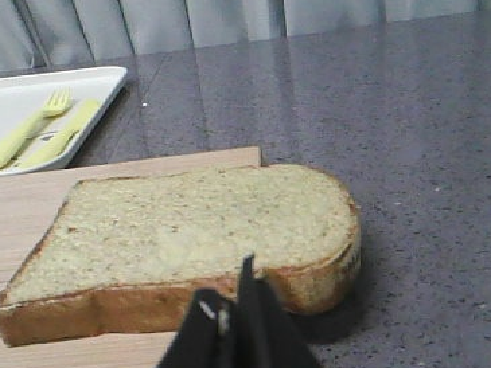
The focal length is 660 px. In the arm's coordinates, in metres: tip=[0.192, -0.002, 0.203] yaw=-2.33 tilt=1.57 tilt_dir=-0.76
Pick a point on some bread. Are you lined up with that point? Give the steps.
Bread: pixel (128, 249)
Going straight down, the gripper lands: below the image
Error right in the image ≈ -0.055 m
Error up in the image ≈ 0.149 m
Image right, in the arm's axes = (cos(yaw), sin(yaw)) = (cos(-2.33), sin(-2.33)) = (-0.688, -0.725)
Image up, in the arm's axes = (-sin(yaw), cos(yaw)) = (0.725, -0.688)
Move = error right × image right + error up × image up = -0.055 × (-0.688, -0.725) + 0.149 × (0.725, -0.688) = (0.146, -0.063) m
Goal = tip + move = (0.192, -0.002) + (0.146, -0.063) = (0.338, -0.065) m
Distance to move = √(0.146² + (-0.063)²) = 0.159 m
Lined up (within 0.02 m)? 0.159 ≥ 0.02, so no
